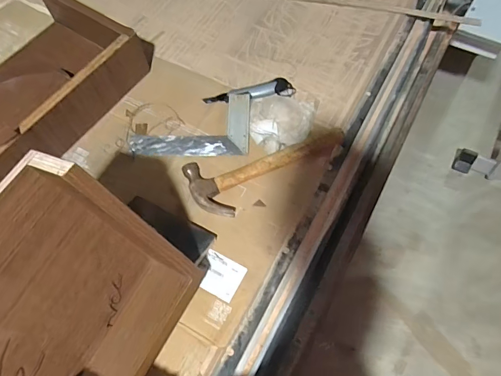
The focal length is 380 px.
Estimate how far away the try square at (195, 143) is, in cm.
78.5
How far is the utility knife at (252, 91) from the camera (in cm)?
82.2
